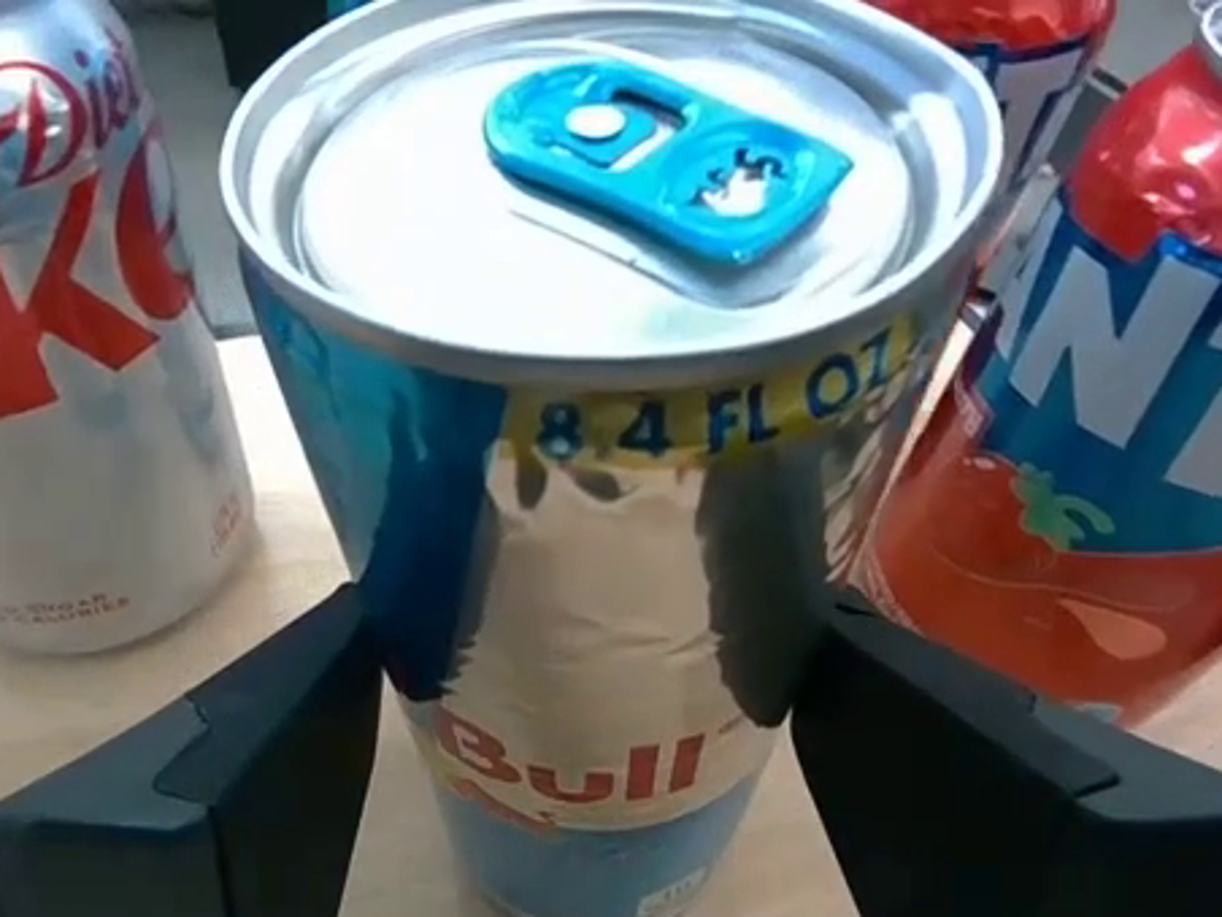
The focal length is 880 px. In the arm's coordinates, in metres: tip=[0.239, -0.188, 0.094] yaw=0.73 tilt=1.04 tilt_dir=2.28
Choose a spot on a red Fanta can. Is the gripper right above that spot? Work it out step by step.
Red Fanta can: at (1120, 380)
Where the gripper would land: (602, 631)
Offset right in the image: about 0.073 m
Offset up in the image: about 0.034 m
Image right, in the arm's axes = (cos(yaw), sin(yaw)) = (cos(0.73), sin(0.73)) = (0.745, 0.667)
Image up, in the arm's axes = (-sin(yaw), cos(yaw)) = (-0.667, 0.745)
Move = offset right * image right + offset up * image up = 0.073 * (0.745, 0.667) + 0.034 * (-0.667, 0.745) = (0.032, 0.074) m
Target = tip + move = (0.239, -0.188) + (0.032, 0.074) = (0.271, -0.114) m
Distance to move = sqrt(0.032^2 + 0.074^2) = 0.081 m
Lined up (within 0.02 m)? 0.081 >= 0.02, so no
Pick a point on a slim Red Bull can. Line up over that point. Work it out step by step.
Slim Red Bull can: at (588, 515)
Where the gripper would land: (602, 631)
Offset right in the image: about -0.007 m
Offset up in the image: about -0.017 m, ignoring height (the point only appears above the landing spot because of the viewpoint)
Image right, in the arm's axes = (cos(yaw), sin(yaw)) = (cos(0.73), sin(0.73)) = (0.745, 0.667)
Image up, in the arm's axes = (-sin(yaw), cos(yaw)) = (-0.667, 0.745)
Move = offset right * image right + offset up * image up = -0.007 * (0.745, 0.667) + (-0.017) * (-0.667, 0.745) = (0.006, -0.017) m
Target = tip + move = (0.239, -0.188) + (0.006, -0.017) = (0.245, -0.205) m
Distance to move = sqrt(0.006^2 + (-0.017)^2) = 0.018 m
Already lined up (within 0.02 m)? 0.018 < 0.02, so yes
